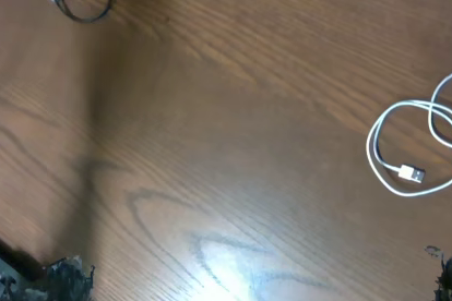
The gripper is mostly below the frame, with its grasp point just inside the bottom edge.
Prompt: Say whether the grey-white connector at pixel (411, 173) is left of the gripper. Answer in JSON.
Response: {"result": false}

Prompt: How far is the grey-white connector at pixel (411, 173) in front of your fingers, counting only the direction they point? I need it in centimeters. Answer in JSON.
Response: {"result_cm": 29.4}

